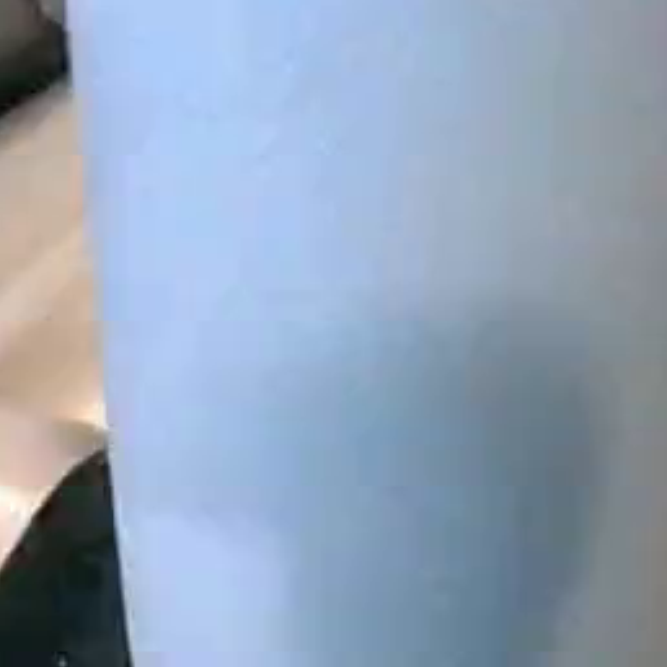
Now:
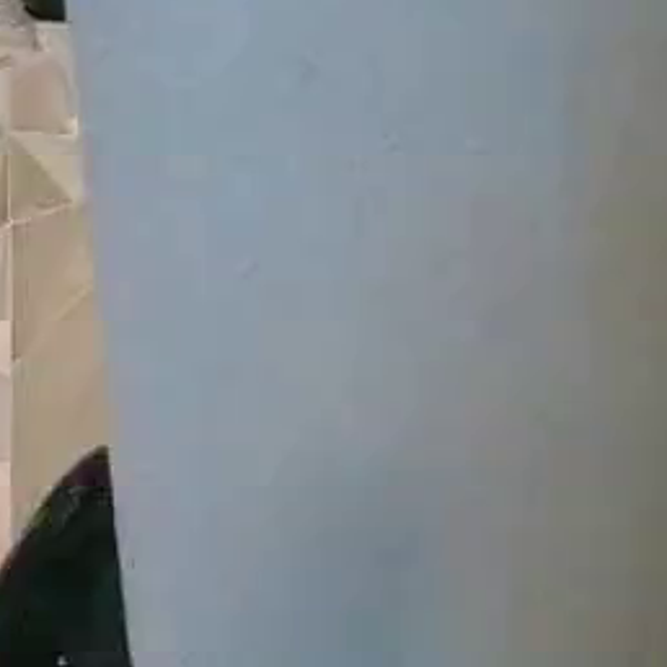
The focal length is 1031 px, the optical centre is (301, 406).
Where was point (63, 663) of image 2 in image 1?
on the gripper
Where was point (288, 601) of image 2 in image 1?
out of view
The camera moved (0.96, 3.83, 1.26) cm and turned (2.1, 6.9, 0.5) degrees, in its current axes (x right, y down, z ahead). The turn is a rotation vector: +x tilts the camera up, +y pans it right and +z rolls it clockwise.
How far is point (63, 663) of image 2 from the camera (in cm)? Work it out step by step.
Match in image 1: it moves with the camera, so can't triangulate
Depth ≈ 6.5 cm
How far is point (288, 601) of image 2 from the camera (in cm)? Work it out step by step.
Match in image 1: out of view, so can't triangulate
Depth ≈ 5.9 cm
